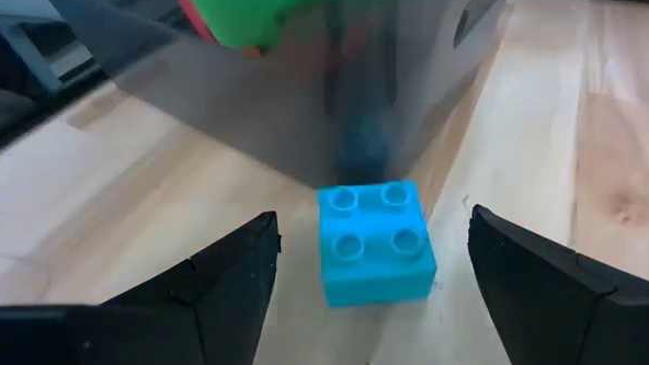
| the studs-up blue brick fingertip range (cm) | 1 |
